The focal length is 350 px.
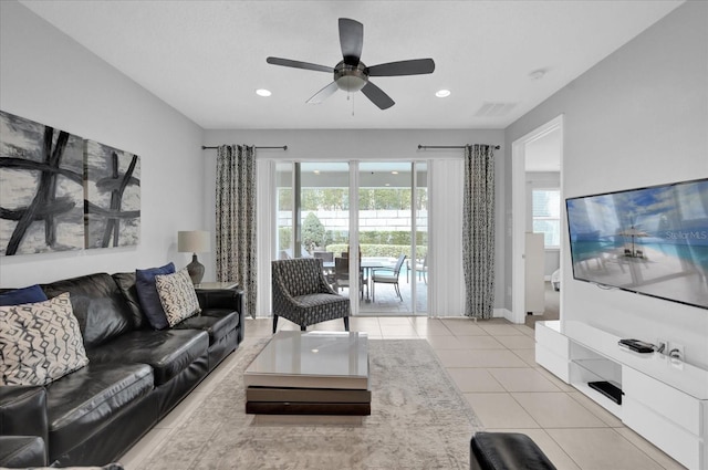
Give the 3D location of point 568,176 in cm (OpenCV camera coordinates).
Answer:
(214, -59, 350)

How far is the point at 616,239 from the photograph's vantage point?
8.66 feet

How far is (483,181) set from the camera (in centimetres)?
501

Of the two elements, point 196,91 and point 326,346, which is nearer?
point 326,346

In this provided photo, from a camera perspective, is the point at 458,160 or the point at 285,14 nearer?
the point at 285,14

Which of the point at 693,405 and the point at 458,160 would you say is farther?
the point at 458,160

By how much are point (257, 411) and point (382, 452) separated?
79 cm

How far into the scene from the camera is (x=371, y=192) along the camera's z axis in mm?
5258

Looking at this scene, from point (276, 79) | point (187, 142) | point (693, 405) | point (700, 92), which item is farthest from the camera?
point (187, 142)

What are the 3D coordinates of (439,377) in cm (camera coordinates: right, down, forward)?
(74, 123, 301)

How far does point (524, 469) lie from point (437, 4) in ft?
8.38

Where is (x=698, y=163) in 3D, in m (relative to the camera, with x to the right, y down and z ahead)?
(2.15, -0.45, 2.19)

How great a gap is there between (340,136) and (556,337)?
3689 millimetres

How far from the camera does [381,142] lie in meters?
5.12

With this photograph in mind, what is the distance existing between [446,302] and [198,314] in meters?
3.41

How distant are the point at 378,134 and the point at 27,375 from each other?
4.48 meters

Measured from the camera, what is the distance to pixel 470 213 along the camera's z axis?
502 cm

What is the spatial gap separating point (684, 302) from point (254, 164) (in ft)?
15.5

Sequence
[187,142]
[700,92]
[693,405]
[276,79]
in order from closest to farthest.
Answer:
[693,405]
[700,92]
[276,79]
[187,142]

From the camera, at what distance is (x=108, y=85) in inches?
123

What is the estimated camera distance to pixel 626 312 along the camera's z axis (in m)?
2.75

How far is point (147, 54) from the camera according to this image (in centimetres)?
295

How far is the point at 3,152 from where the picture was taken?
2166 mm
